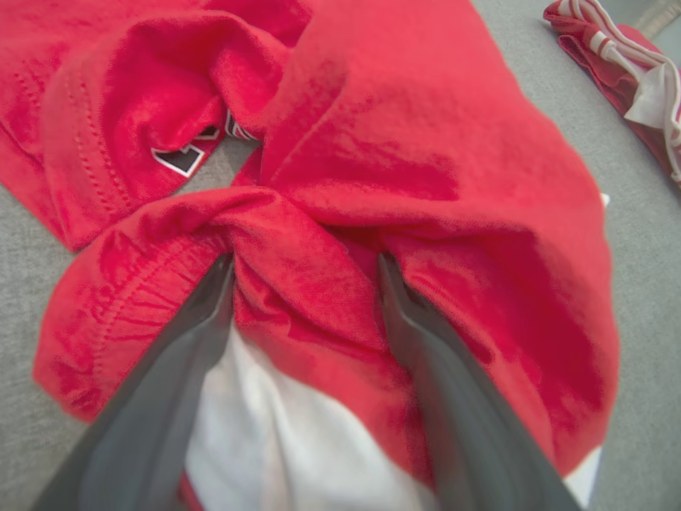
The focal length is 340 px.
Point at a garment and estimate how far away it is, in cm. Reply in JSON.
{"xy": [400, 167], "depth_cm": 7.8}
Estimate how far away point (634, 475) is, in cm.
14.2
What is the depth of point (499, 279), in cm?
7.9
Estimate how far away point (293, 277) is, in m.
0.087
